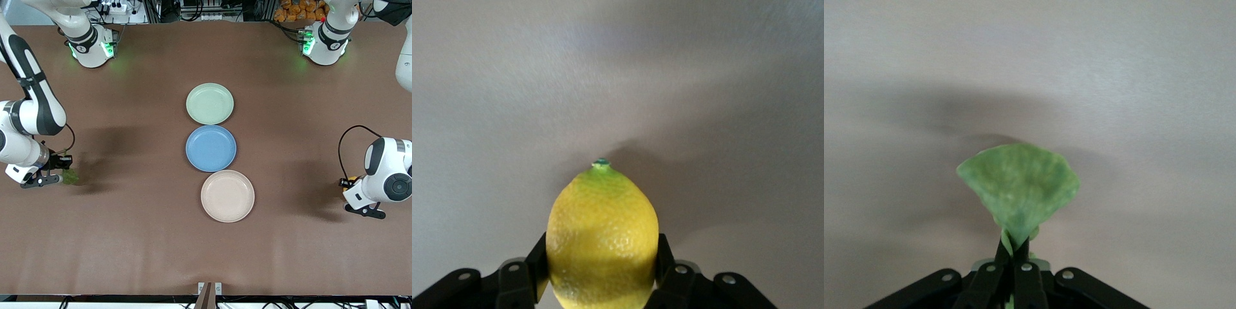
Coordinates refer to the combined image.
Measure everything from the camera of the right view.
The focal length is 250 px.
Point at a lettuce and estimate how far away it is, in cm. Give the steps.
Position in the image: (1018, 189)
Edges: (986, 208), (1057, 154)
Apparent size = √((1057 - 986)² + (208 - 154)²) = 89 px
True size ≈ 6.0 cm
Distance = focal length × true size / apparent size = 250 × 6.0 / 89 = 16.9 cm
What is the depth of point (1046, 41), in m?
0.190
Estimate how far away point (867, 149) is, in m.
0.213
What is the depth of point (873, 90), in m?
0.202
